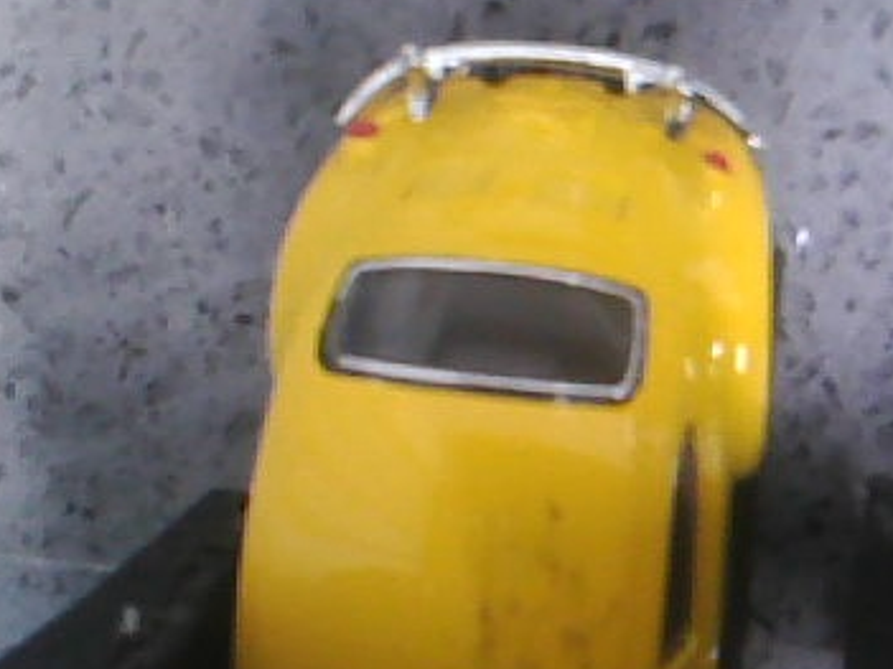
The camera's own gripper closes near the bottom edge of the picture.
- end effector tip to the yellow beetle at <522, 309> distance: 4.0cm
